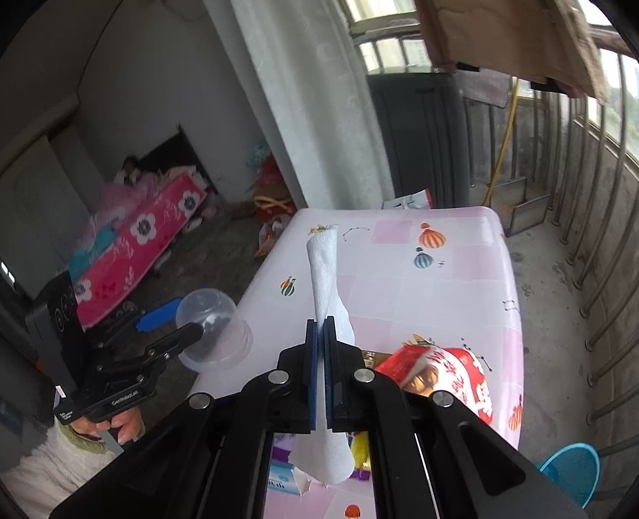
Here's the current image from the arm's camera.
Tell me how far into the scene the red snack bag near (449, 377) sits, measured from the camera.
~246 millimeters
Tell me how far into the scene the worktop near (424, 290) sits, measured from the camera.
~458 millimeters
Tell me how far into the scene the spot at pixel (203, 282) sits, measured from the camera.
~1588 millimeters
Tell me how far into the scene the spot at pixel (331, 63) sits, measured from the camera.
~672 millimeters
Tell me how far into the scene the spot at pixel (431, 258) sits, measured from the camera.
~507 millimeters
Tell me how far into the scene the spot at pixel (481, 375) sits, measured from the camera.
~258 millimeters
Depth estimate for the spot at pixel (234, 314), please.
~227 millimeters
